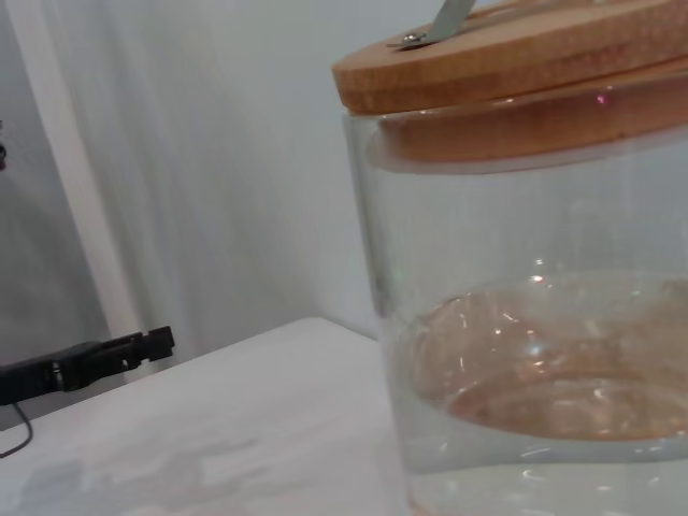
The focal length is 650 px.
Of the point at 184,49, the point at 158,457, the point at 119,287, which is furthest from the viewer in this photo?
the point at 119,287

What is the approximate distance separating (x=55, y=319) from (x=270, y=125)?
0.766 meters

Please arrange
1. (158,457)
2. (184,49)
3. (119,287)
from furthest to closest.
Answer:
1. (119,287)
2. (184,49)
3. (158,457)

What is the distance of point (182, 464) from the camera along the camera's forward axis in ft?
1.919

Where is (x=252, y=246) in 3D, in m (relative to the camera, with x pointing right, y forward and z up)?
(-0.141, 0.927, 0.018)

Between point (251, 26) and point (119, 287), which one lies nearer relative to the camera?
point (251, 26)

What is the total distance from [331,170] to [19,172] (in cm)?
77.6

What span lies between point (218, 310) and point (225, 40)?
0.443 m

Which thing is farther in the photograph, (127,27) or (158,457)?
(127,27)

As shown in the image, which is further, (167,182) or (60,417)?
(167,182)

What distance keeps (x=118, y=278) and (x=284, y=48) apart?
71.4 centimetres

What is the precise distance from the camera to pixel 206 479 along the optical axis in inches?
21.90

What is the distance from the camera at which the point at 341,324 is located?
818 millimetres

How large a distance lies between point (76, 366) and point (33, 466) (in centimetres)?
21.9

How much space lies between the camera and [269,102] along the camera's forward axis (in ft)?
2.557

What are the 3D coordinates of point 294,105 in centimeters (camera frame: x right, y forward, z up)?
(-6.5, 74.6, 17.6)

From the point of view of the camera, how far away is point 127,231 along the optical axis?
1243 millimetres

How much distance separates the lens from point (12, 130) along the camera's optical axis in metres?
1.202

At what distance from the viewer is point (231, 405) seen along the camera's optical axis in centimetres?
67.4

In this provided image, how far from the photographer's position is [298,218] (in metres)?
0.815

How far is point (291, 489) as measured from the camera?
52.3cm

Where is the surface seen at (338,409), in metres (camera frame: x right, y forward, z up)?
(-0.013, 0.631, -0.145)

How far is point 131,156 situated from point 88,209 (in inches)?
6.59
